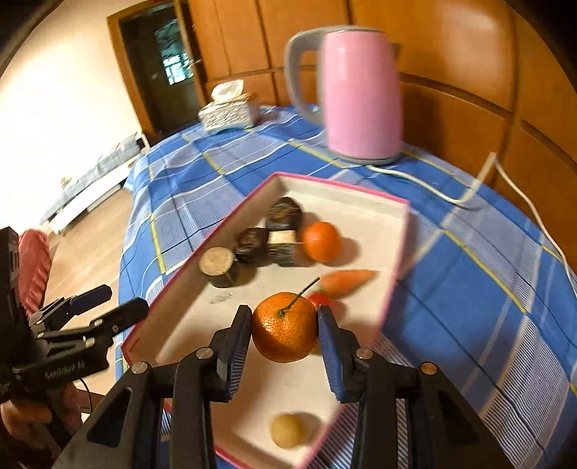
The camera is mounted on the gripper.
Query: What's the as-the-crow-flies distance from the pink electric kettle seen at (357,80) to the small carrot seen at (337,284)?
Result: 283 mm
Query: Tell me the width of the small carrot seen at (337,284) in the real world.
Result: 20 mm
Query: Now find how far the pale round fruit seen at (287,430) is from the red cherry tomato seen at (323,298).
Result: 103 mm
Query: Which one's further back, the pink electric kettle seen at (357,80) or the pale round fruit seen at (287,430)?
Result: the pink electric kettle
